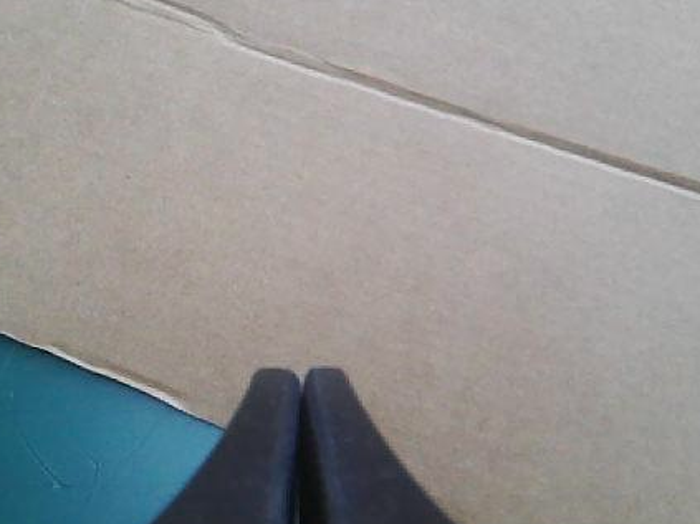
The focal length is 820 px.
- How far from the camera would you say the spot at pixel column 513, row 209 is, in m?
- 0.230 m
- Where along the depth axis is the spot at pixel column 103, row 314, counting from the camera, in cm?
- 21.9 cm
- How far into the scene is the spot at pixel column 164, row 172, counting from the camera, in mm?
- 230 mm
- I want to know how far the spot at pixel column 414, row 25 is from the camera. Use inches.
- 9.7 in
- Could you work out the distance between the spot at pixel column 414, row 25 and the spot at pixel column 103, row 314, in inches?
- 4.9 in
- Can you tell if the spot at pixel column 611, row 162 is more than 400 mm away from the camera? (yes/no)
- no
